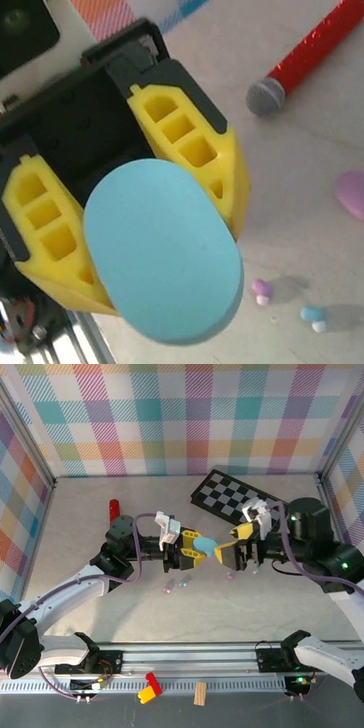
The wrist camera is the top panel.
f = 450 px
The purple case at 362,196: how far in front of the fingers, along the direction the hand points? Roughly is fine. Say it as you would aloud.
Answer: thirty-three centimetres
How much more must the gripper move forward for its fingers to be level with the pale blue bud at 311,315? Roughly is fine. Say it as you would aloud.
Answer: twenty-five centimetres
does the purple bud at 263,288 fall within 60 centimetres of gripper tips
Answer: yep
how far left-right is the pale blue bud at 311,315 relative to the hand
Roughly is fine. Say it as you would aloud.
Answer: fourteen centimetres to the right
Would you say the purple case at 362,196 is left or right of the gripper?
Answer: right
